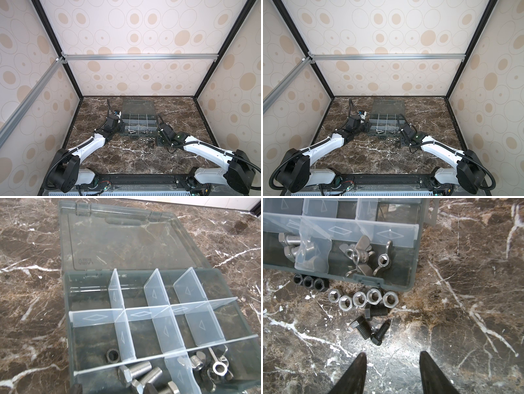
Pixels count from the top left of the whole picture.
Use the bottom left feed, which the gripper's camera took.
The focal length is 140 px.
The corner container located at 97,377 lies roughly 12.1cm from the fingertips.
